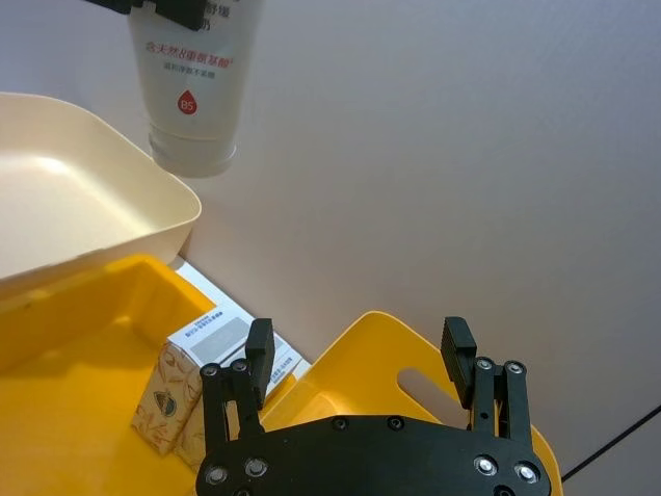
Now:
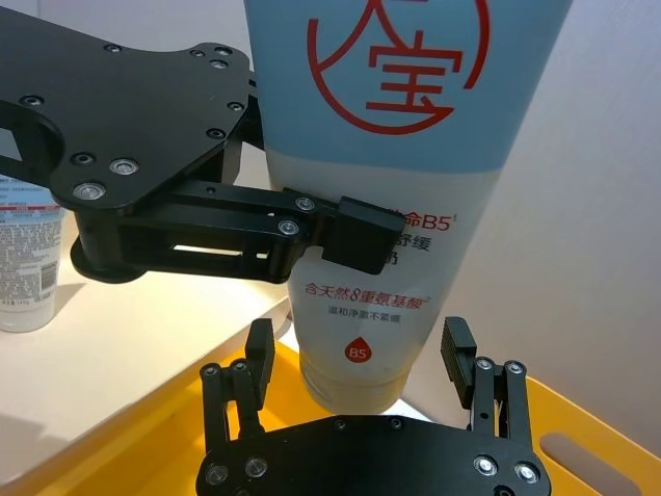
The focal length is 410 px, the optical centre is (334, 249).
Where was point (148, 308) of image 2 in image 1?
[26, 225]
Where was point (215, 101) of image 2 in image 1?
out of view
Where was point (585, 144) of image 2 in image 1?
[460, 104]
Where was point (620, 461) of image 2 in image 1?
hidden
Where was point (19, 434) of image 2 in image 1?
out of view
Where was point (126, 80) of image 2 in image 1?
out of view
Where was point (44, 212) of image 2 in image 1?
out of view
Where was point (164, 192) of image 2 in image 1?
out of view
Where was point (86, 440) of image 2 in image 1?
out of view
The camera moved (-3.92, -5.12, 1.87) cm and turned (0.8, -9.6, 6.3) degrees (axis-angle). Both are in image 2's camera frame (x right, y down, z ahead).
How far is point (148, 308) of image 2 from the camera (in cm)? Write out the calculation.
Same point in image 1: (26, 225)
Lens distortion: small
Without the rotation = (26, 225) rotated by (-0.8, 9.6, -6.3) degrees = (122, 260)
Shift in y = 260 - 308 = -48 px
Pixels from centre = 260 - 249 = 11 px
Depth = (focal length * move down - pixels from centre * move ahead) / shift = (410 * (-5.12) - 11 * 1.87) / (-48) = (-2099.2 - 20.57) / (-48) = -2119.77 / (-48) = 44.2 cm
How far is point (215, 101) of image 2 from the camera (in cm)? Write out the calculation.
Same point in image 1: out of view, so can't triangulate
Depth by eye ≈ 13.6 cm
